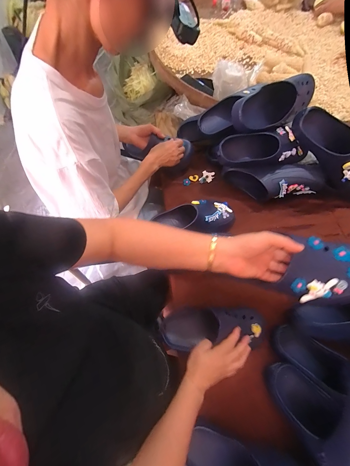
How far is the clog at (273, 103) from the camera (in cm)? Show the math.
Opposite edges: (231, 118), (313, 94)
True size: about 23.7 cm
Apparent size = sqrt((313 - 231)^2 + (118 - 94)^2) = 85 px
Focal length: about 200 px
Distance = focal length * true size / apparent size = 200 * 23.7 / 85 = 55.8 cm
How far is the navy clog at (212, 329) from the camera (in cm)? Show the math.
Opposite edges: (159, 331), (264, 325)
True size: about 25.3 cm
Apparent size = sqrt((264 - 159)^2 + (331 - 325)^2) = 105 px
Distance = focal length * true size / apparent size = 200 * 25.3 / 105 = 48.2 cm
